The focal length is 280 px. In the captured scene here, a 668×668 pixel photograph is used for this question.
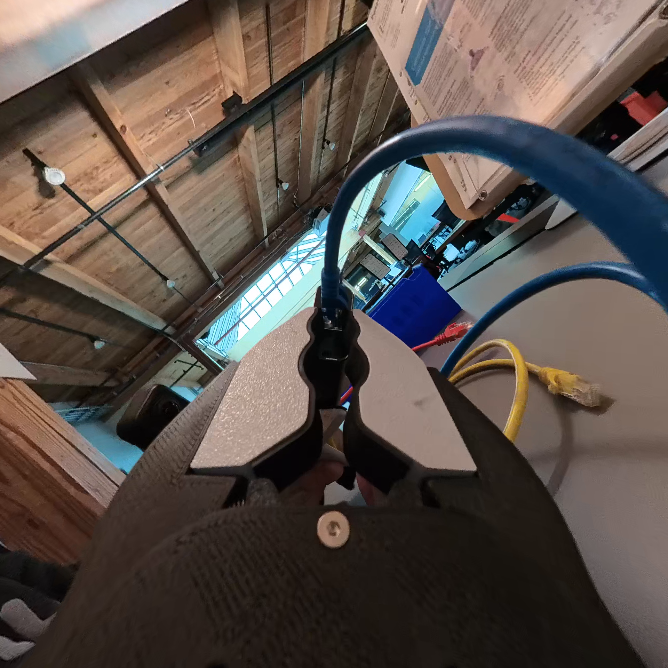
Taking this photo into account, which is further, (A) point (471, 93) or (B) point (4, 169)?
(B) point (4, 169)

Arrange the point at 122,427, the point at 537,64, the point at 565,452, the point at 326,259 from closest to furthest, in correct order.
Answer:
the point at 326,259 → the point at 565,452 → the point at 122,427 → the point at 537,64

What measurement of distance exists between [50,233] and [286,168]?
3482mm

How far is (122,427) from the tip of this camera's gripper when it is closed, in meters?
0.178

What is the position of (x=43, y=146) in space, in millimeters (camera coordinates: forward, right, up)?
(2115, -2194, 1411)

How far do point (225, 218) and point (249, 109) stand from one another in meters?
1.976

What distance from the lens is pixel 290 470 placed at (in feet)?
0.233

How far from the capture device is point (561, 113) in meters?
0.282

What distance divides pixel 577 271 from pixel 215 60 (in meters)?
3.793

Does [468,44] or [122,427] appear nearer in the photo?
[122,427]

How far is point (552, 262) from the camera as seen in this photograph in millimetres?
319

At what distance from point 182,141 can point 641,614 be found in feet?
12.938

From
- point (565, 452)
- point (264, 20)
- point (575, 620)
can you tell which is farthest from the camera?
point (264, 20)

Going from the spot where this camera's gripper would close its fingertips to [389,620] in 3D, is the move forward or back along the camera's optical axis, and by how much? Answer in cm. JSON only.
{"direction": "back", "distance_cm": 10.4}

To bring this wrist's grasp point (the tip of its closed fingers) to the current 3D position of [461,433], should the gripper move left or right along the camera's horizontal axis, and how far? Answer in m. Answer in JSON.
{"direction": "right", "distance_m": 0.032}

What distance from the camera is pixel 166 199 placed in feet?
9.759

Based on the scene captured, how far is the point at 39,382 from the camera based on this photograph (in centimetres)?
340.5

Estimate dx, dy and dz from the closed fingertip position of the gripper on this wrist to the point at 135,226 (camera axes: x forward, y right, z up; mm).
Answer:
(3116, -2309, 1245)

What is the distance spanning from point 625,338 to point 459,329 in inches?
9.02

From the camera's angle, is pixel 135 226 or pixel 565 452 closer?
pixel 565 452

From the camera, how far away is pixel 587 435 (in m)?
0.139

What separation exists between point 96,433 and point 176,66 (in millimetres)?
4964

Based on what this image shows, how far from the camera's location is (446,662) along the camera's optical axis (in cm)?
3.7

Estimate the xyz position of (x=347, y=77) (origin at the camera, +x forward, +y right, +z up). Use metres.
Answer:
(4.378, 0.209, 4.008)

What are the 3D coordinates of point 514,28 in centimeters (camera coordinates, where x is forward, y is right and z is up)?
(31.1, 20.0, 33.9)

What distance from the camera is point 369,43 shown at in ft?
13.167

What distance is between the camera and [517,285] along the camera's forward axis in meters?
0.350
